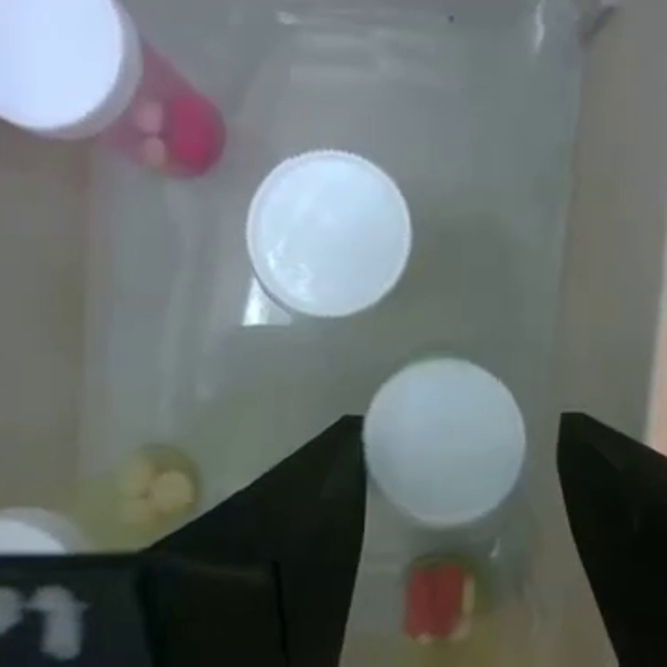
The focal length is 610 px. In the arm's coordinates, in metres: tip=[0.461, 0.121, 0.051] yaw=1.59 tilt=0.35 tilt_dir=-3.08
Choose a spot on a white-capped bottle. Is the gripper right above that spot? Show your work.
White-capped bottle: at (445, 439)
Where the gripper would land: (469, 443)
Error right in the picture ≈ -0.005 m
Error up in the picture ≈ 0.003 m
Picture right, in the arm's axes = (cos(yaw), sin(yaw)) = (cos(1.59), sin(1.59)) = (-0.019, 1.000)
Picture up, in the arm's axes = (-sin(yaw), cos(yaw)) = (-1.000, -0.019)
Move = error right · picture right + error up · picture up = -0.005 · (-0.019, 1.000) + 0.003 · (-1.000, -0.019) = (-0.003, -0.005) m
Goal = tip + move = (0.461, 0.121) + (-0.003, -0.005) = (0.458, 0.116) m
Length of the move = √((-0.003)² + (-0.005)²) = 0.006 m
Lined up (within 0.02 m)? 0.006 < 0.02, so yes
